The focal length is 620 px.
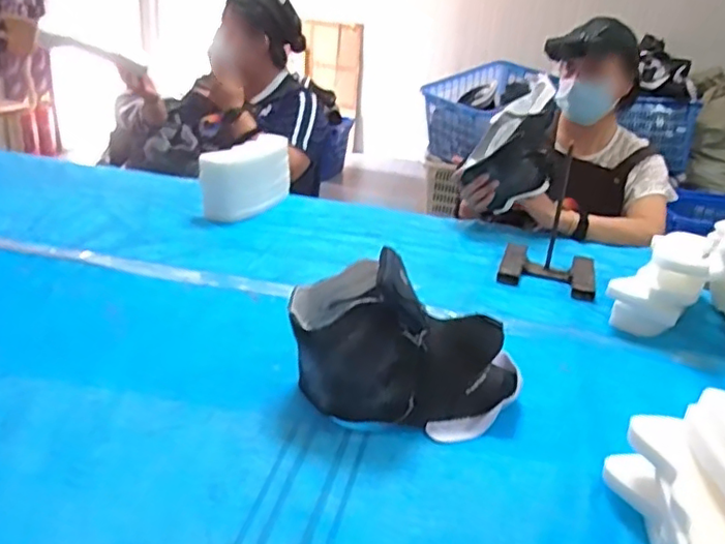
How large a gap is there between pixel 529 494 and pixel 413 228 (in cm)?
72.7

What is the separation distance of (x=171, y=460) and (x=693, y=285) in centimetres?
73.7

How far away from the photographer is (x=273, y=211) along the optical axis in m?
1.34

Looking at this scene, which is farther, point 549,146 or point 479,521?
point 549,146

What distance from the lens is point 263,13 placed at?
1855mm

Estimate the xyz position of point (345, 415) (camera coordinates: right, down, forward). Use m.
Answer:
(-0.018, 0.158, 0.684)

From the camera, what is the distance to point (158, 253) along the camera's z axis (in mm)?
1084

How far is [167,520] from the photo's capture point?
55.3 centimetres

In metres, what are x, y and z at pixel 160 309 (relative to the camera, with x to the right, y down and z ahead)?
(-0.282, 0.053, 0.893)

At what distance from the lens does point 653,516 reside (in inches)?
21.57

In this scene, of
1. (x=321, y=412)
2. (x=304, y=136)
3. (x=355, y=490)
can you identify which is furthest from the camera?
(x=304, y=136)

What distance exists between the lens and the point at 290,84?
189.9 cm

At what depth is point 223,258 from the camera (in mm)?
1080

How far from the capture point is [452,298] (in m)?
0.96

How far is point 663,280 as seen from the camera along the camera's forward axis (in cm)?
89.2

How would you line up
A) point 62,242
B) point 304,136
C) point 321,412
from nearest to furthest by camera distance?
point 321,412, point 62,242, point 304,136

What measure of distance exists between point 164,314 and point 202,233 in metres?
0.33

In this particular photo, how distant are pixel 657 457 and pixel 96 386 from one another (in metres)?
0.59

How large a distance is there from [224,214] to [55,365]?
53.4cm

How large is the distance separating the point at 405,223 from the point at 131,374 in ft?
2.19

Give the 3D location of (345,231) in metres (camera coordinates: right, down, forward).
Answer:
(-0.031, -0.080, 1.222)

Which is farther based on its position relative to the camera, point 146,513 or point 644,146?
point 644,146

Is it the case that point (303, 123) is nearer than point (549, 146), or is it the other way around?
point (549, 146)
